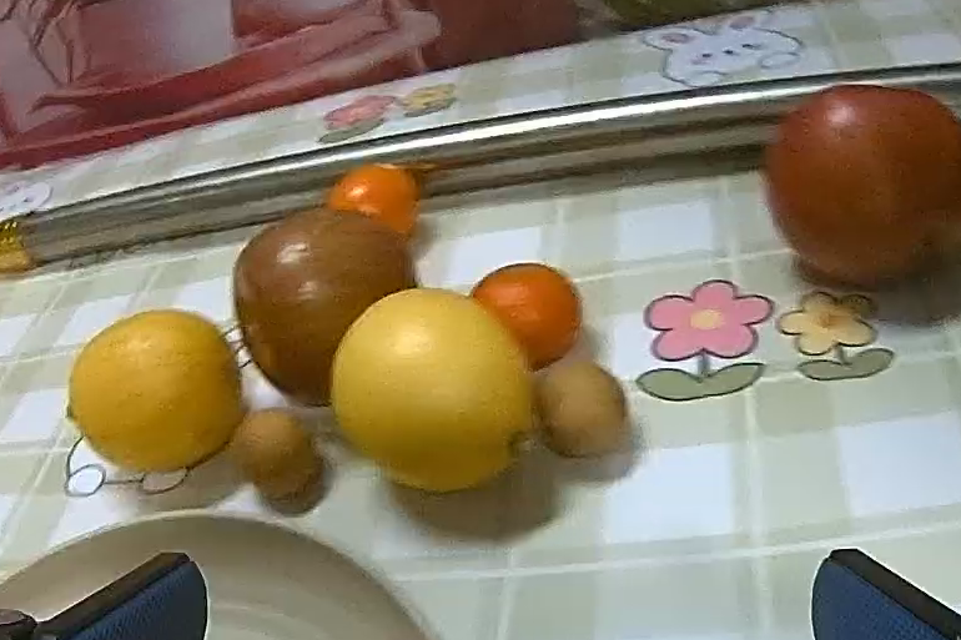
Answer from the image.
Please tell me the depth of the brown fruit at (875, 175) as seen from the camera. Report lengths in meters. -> 0.261 m
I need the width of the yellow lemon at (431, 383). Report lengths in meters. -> 0.059 m
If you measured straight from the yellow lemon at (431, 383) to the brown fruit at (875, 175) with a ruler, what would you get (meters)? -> 0.143 m
